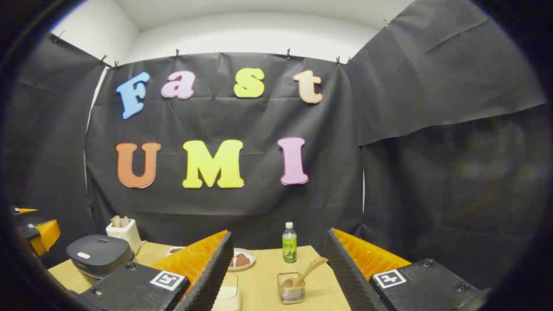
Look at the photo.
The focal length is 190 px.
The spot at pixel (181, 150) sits 98.4 centimetres from the camera.
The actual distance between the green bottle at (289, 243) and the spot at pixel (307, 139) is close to 70.3 centimetres.
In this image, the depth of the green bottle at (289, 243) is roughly 70.5 centimetres.
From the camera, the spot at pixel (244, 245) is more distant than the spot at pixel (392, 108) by 12.9 centimetres.
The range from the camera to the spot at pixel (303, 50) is 137.4 centimetres.
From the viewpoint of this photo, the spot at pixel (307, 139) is 113.9 centimetres away.
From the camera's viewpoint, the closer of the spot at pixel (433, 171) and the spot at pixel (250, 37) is the spot at pixel (433, 171).
